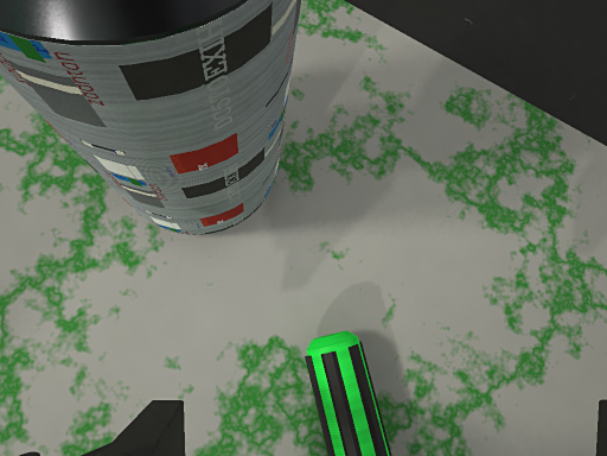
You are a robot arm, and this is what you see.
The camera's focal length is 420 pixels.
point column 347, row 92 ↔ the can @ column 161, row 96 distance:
0.136 m
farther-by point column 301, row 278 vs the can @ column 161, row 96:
0.100 m
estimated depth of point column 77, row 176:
0.169 m
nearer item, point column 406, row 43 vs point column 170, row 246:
point column 170, row 246
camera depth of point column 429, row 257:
0.177 m
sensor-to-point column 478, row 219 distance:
0.184 m
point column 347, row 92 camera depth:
0.192 m
